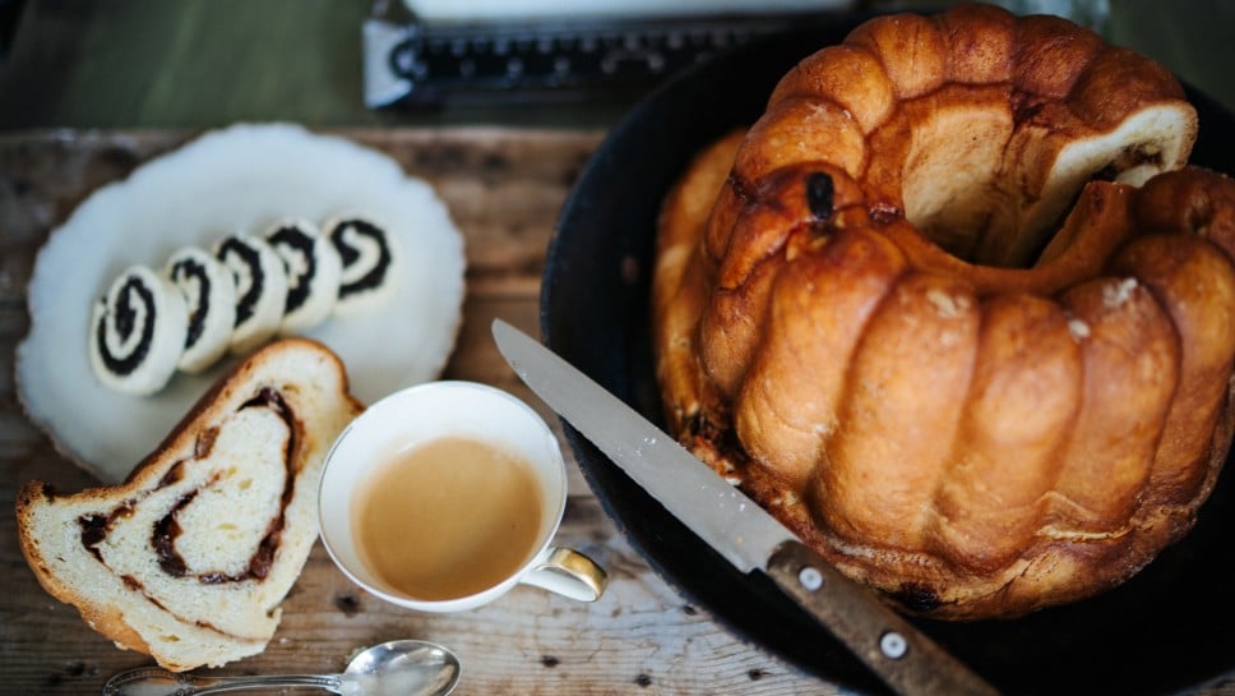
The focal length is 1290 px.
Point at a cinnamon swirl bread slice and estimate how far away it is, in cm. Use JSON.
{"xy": [200, 515], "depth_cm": 46.3}
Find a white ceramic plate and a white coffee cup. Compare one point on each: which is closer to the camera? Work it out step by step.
White ceramic plate: pixel (204, 216), depth ≈ 55.9 cm
White coffee cup: pixel (422, 429), depth ≈ 46.0 cm
Comparison: 46.0 < 55.9
Answer: white coffee cup
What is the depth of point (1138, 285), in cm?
36.4
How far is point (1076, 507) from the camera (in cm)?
39.4
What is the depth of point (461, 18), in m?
0.613
